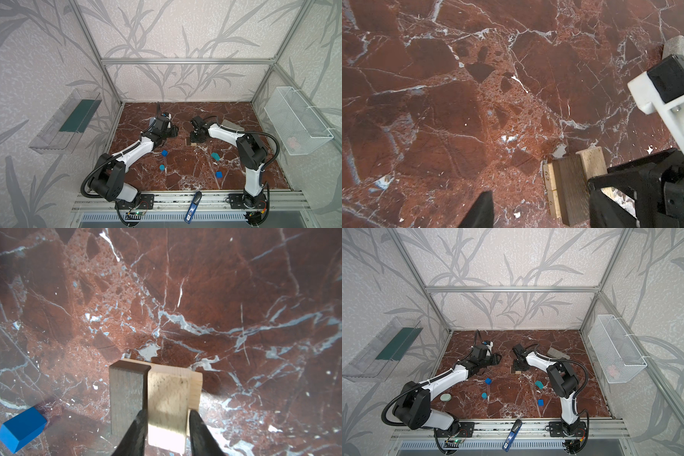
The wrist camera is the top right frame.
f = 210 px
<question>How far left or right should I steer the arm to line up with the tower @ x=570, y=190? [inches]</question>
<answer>1.1 inches to the right</answer>
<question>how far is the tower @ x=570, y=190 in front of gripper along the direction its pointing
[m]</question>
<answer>0.089 meters</answer>
